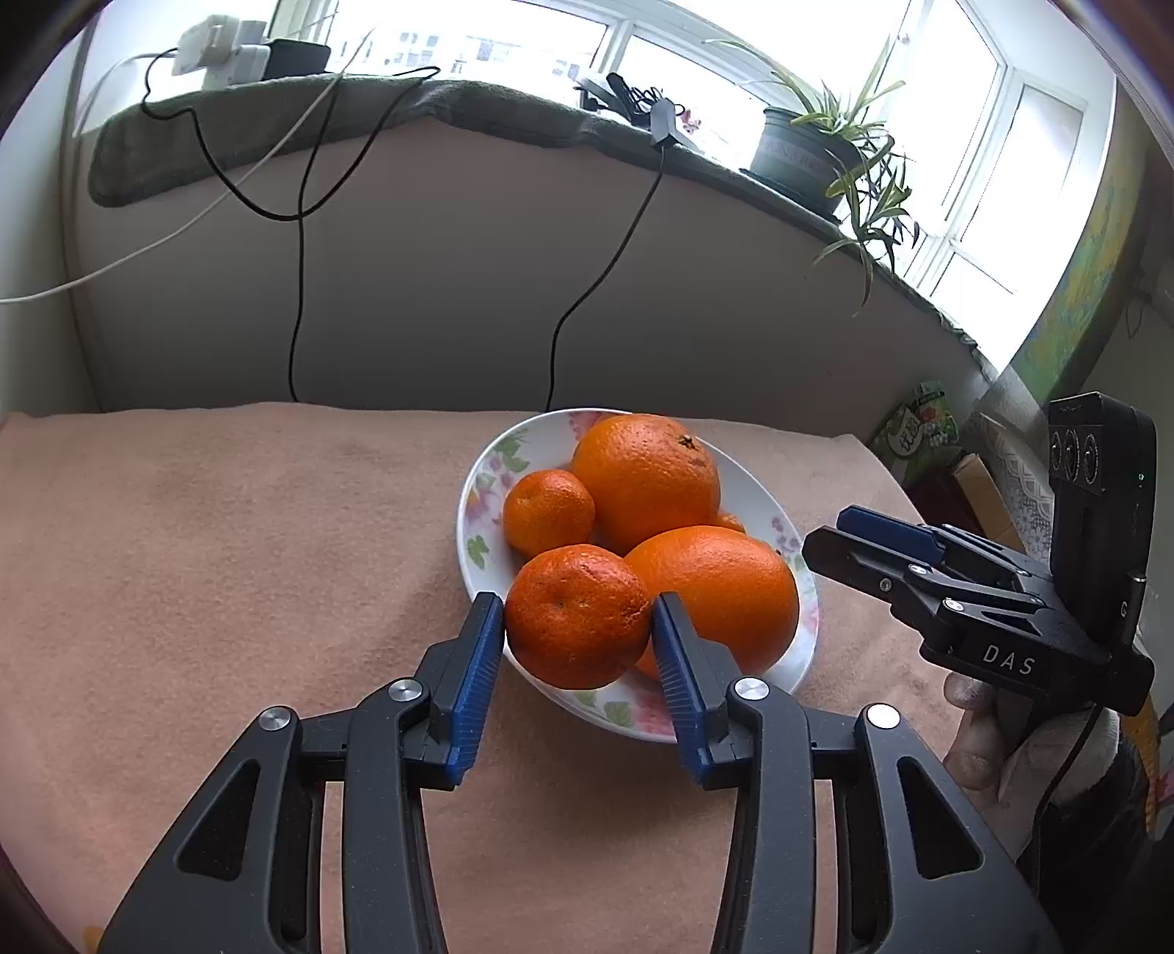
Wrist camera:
From the mandarin at (577, 615) to the pink cloth at (219, 558) it is 16 centimetres.
From the potted plant at (814, 158) to the floral white plate at (472, 544) it is 55 centimetres.
Side to side, the width of the mandarin is about 4 centimetres.
